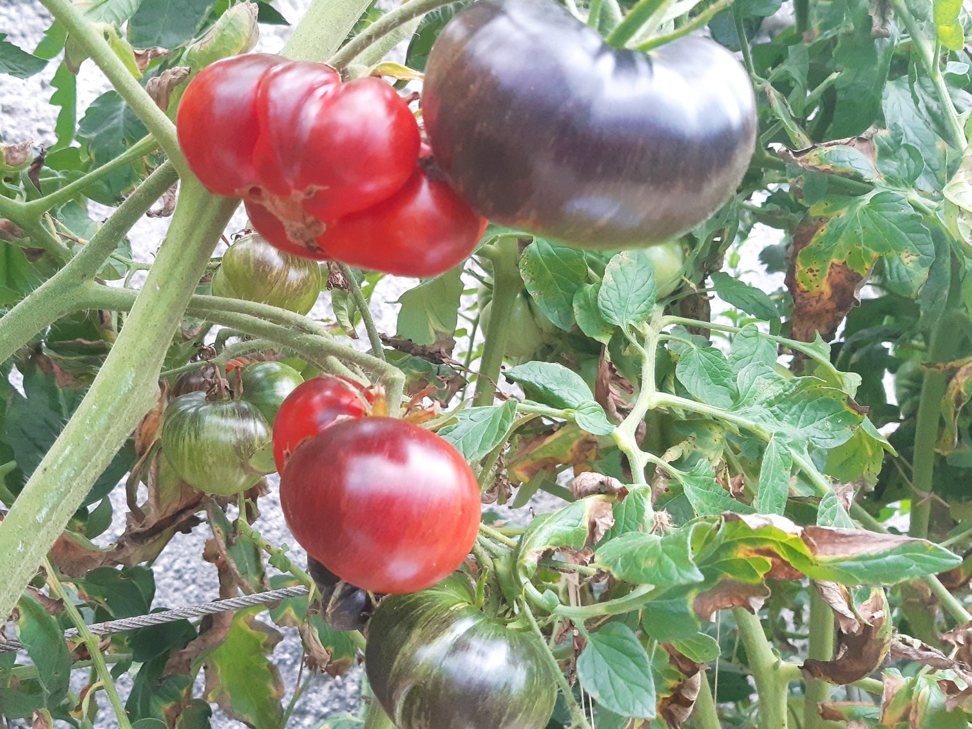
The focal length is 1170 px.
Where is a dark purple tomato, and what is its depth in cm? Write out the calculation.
Position in the image: (583, 125)
Edges: (425, 85), (746, 165)
Apparent span = sqrt((746 - 425)^2 + (165 - 85)^2) = 331 px
Physical span: about 7.9 cm
Distance from the camera = focal length * physical span / apparent span = 1170 * 7.9 / 331 = 27.9 cm
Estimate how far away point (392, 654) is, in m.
0.42
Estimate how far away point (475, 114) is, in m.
0.28
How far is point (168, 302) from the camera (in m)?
0.33
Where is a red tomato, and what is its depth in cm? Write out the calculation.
Position in the image: (324, 165)
Edges: (189, 87), (469, 250)
Apparent span = sqrt((469 - 189)^2 + (250 - 87)^2) = 324 px
Physical span: about 8.5 cm
Distance from the camera = focal length * physical span / apparent span = 1170 * 8.5 / 324 = 30.7 cm
